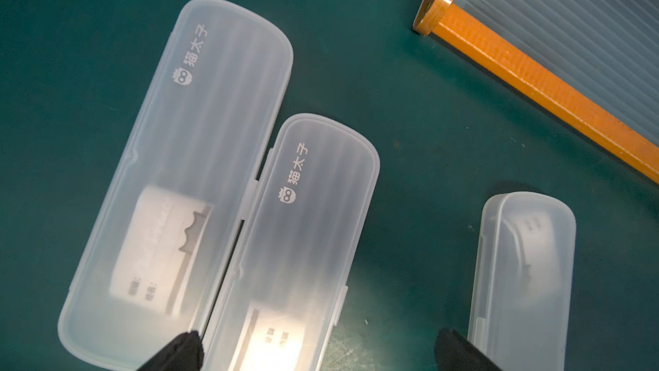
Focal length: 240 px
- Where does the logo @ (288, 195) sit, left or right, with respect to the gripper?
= left
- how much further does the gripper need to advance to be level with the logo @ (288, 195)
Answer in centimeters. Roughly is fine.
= 8
